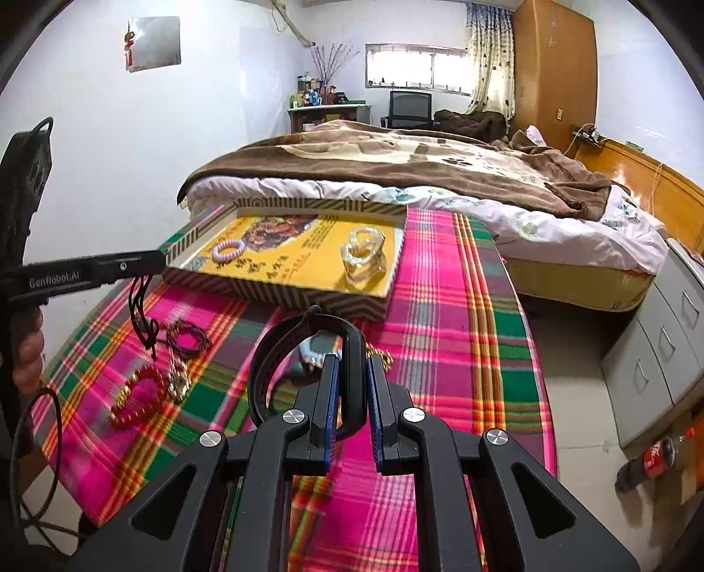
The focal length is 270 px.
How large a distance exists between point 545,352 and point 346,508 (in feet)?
3.118

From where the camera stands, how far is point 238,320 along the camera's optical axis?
0.277 meters

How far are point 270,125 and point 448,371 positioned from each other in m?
2.572

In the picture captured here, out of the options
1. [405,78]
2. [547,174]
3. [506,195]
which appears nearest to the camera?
[506,195]

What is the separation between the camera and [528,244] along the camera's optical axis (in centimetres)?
60.4

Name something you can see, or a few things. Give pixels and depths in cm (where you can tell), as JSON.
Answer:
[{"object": "table", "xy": [440, 308], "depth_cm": 28.1}, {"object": "black band", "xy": [304, 335]}, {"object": "dark bracelet", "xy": [188, 335]}]

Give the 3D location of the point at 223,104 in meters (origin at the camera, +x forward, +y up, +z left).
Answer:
(1.448, 1.386, 0.923)

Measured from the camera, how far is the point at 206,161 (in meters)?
1.502

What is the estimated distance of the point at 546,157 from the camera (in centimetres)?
116.8

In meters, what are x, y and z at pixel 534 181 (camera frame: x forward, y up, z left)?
(0.931, 0.514, -0.829)

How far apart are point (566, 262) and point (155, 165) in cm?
193.5

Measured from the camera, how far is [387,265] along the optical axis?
1.115 ft

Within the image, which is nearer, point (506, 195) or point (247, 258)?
point (247, 258)

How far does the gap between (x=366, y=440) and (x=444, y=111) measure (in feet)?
8.747

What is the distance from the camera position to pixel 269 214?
479 mm

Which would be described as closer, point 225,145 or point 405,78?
point 225,145

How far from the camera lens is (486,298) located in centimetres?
29.0

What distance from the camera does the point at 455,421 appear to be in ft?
0.601
